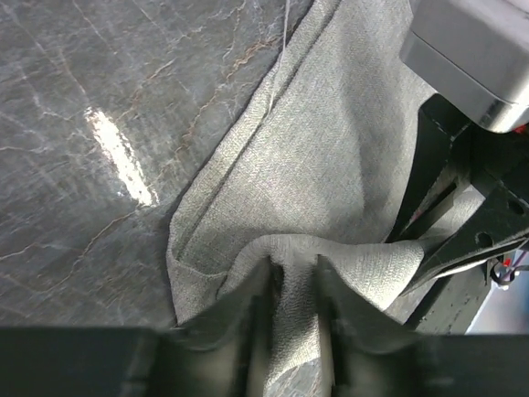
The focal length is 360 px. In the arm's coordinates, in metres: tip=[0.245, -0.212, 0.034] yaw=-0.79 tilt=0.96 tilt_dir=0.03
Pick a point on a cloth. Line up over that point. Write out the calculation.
Cloth: at (303, 182)
Spot straight below the gripper: (286, 263)
Offset right in the picture ≈ 0.035 m
Offset up in the picture ≈ 0.029 m
Picture right, in the arm's axes = (cos(yaw), sin(yaw)) = (cos(-0.79), sin(-0.79)) = (0.704, -0.710)
Picture up, in the arm's axes = (-sin(yaw), cos(yaw)) = (0.710, 0.704)
Move = offset right × picture right + offset up × picture up = 0.035 × (0.704, -0.710) + 0.029 × (0.710, 0.704) = (0.045, -0.004) m
New position = tip + move = (0.245, -0.212) + (0.045, -0.004) = (0.290, -0.216) m
Distance to move = √(0.045² + (-0.004)²) = 0.045 m
Already lined up (within 0.02 m)? 0.045 ≥ 0.02, so no
